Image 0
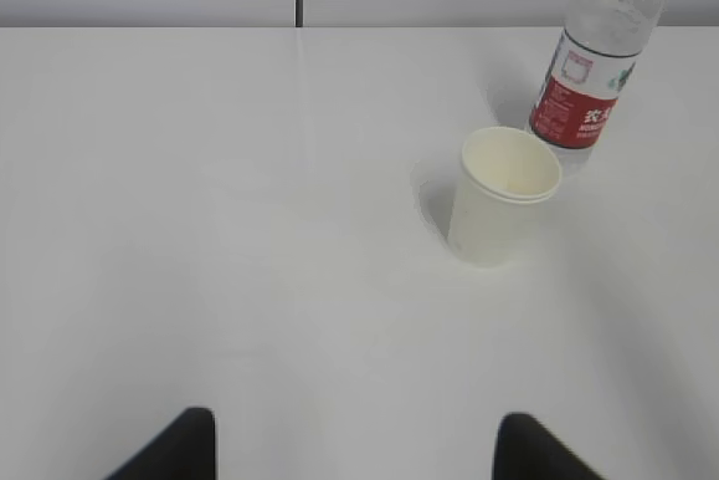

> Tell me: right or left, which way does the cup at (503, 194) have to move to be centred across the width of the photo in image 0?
left
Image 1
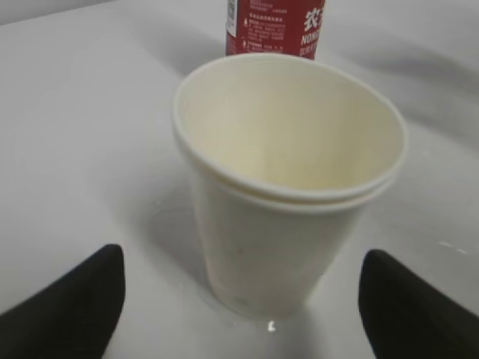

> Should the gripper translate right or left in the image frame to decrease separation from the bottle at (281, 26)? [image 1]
right
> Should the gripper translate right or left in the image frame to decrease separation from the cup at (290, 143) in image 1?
right
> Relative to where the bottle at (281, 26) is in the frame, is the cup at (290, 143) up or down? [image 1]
down
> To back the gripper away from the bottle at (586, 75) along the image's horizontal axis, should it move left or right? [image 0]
left
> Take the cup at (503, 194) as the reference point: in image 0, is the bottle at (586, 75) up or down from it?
up
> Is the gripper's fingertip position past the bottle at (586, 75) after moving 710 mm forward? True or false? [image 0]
true
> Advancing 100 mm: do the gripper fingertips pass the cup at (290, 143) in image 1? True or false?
true
